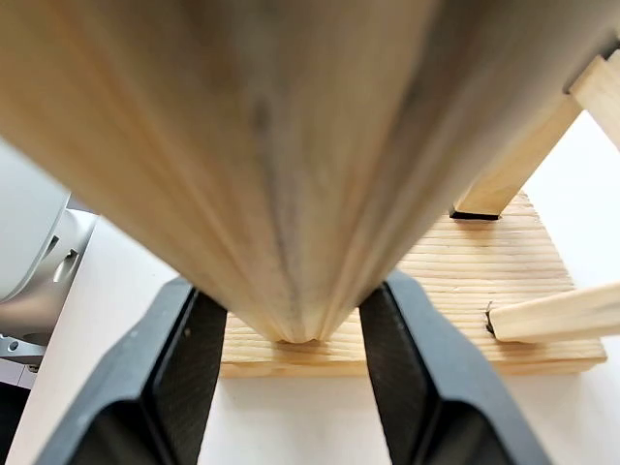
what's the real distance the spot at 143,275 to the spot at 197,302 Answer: around 169 millimeters
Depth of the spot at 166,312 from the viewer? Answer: around 68 millimeters
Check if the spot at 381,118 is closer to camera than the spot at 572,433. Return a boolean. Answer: true
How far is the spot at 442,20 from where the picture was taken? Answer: around 30 millimeters
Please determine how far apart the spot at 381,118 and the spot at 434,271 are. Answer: around 160 millimeters
